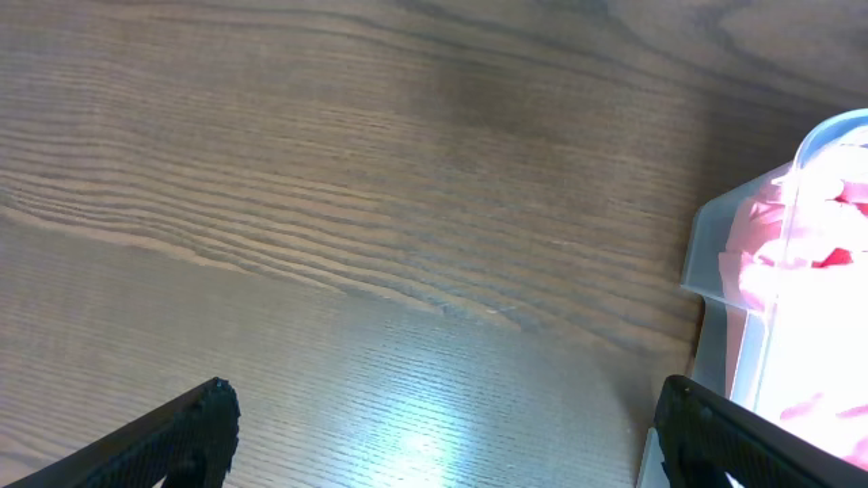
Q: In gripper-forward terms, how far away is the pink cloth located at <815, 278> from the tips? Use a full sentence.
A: The axial distance from the jaws to the pink cloth located at <815, 278> is 11.7 cm.
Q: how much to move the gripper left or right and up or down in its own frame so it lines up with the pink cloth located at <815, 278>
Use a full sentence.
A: To line the gripper up with the pink cloth located at <815, 278> in its own frame, it should move 18.9 cm to the right and 3.8 cm down.
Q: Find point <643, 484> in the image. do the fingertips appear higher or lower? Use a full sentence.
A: The fingertips are higher in the image.
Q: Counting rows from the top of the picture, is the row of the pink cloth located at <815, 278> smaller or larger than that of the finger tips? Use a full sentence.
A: The row number is smaller for the pink cloth located at <815, 278>.
